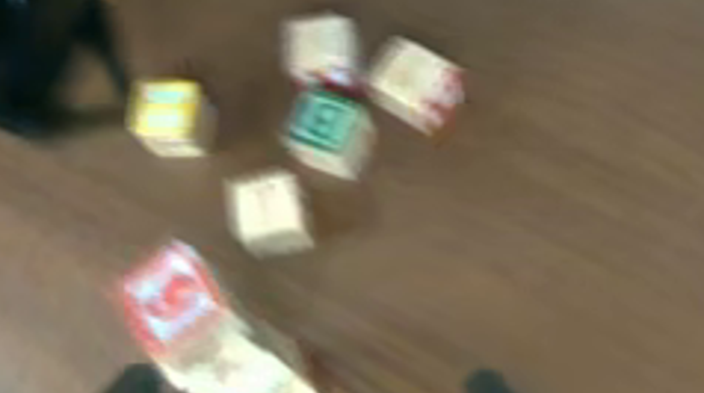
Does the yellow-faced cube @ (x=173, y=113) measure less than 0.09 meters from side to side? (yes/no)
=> Yes
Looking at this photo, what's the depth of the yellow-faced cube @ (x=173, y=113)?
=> 50.0 centimeters
